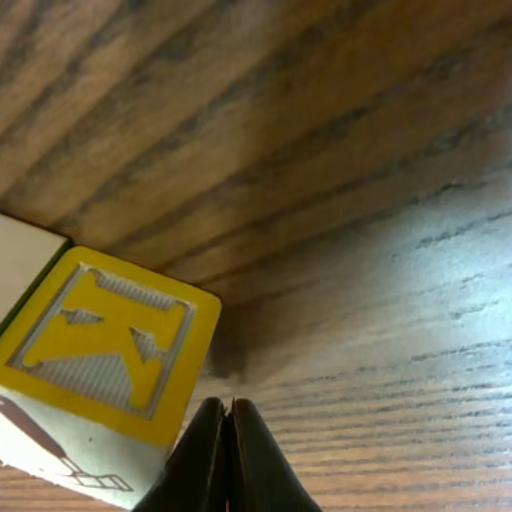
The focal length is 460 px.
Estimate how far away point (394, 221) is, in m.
0.07
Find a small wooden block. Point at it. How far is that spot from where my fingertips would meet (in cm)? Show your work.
Where the fingertips would meet: at (224, 423), depth ≈ 9.5 cm
Small wooden block: at (88, 371), depth ≈ 7.1 cm
Forward = object depth - fingertip depth = 7.1 - 9.5 = -2.4 cm
Right of the fingertips ≈ -2.1 cm
Down from the fingertips ≈ -1.7 cm
Distance = sqrt(forward^2 + right^2 + down^2) = sqrt((-2.4)^2 + (-2.1)^2 + (-1.7)^2) = 3.6 cm
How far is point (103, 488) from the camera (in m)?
0.08
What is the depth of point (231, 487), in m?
0.07
